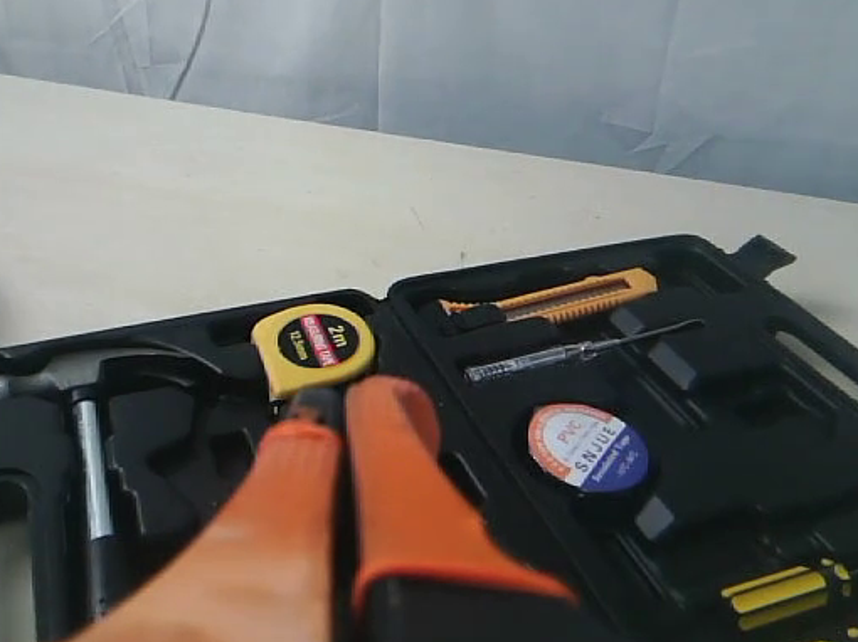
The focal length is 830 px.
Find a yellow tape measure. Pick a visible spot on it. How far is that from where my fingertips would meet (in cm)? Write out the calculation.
Where the fingertips would meet: at (345, 446), depth ≈ 12.0 cm
Yellow tape measure: at (320, 343), depth ≈ 38.4 cm
Ahead = object depth − fingertip depth = 38.4 − 12.0 = 26.4 cm
Right of the fingertips ≈ -1.3 cm
Down from the fingertips ≈ 2.2 cm
Distance = √(ahead² + right² + down²) = √(26.4² + (-1.3)² + 2.2²) = 26.5 cm
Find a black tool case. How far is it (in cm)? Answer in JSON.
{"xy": [767, 474], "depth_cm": 33.9}
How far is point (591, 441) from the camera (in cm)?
34.4
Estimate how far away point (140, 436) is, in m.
0.33
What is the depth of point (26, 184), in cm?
58.3
